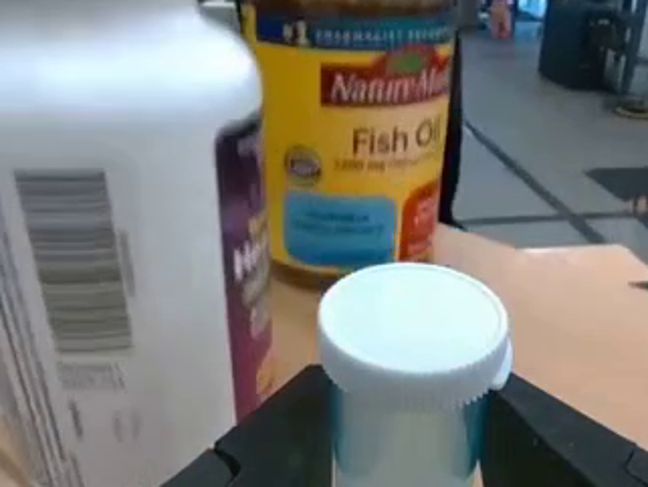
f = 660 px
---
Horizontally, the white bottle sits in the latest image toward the left.
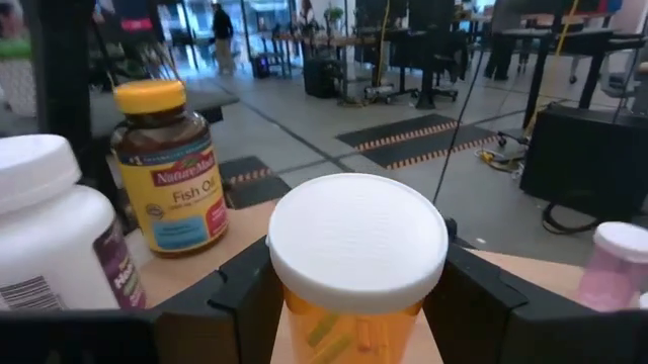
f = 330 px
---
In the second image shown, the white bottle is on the left.
